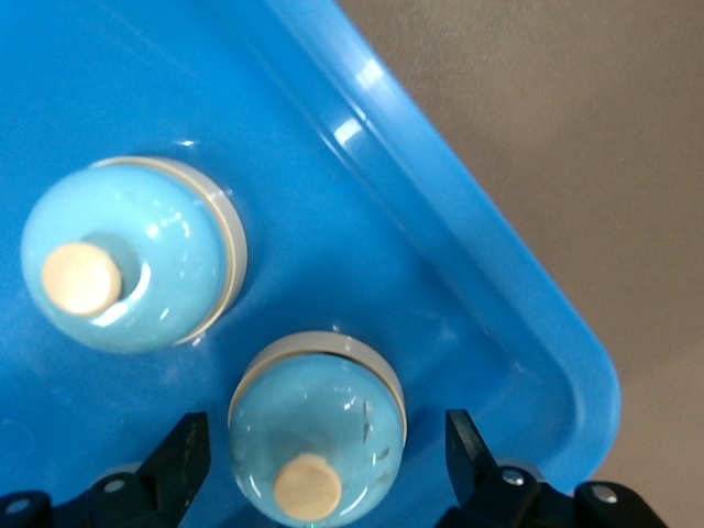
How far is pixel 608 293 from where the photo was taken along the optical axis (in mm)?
158

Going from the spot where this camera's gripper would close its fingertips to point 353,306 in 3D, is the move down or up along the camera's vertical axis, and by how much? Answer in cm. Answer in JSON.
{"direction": "up", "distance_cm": 4.4}

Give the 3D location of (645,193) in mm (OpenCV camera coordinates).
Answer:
(104, -26, 150)

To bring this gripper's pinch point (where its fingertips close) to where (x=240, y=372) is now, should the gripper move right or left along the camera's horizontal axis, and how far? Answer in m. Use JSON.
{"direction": "left", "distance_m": 0.035}

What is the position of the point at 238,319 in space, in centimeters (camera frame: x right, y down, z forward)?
(-4.5, 2.1, 16.4)

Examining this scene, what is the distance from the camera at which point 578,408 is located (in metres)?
0.134

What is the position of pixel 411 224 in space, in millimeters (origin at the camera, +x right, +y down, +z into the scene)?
(20, -15, 152)

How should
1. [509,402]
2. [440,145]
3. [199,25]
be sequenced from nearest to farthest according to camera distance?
1. [440,145]
2. [199,25]
3. [509,402]

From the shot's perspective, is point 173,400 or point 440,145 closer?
point 440,145

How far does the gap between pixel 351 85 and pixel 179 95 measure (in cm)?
6.8

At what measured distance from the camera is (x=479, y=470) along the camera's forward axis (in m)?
0.114

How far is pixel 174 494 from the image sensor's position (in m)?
0.121

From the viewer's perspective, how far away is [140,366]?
169 millimetres

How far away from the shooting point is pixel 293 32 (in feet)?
0.365

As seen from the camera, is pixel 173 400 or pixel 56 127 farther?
pixel 173 400

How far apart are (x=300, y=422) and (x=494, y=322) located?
77mm

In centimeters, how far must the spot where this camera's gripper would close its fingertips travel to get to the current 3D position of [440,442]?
4.6

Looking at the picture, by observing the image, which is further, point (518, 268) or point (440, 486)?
point (440, 486)

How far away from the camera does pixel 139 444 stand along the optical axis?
6.98 inches

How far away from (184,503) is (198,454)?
1.6 centimetres

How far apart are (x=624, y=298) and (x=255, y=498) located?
0.491 feet

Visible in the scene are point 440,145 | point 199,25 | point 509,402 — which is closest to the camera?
point 440,145

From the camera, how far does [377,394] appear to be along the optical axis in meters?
0.141

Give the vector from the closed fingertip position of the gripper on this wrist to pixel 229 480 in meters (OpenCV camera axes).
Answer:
(-0.042, 0.031, 0.015)

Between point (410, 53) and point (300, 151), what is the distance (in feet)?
0.162

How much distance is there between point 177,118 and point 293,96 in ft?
0.136

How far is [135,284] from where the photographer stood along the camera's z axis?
0.417 ft
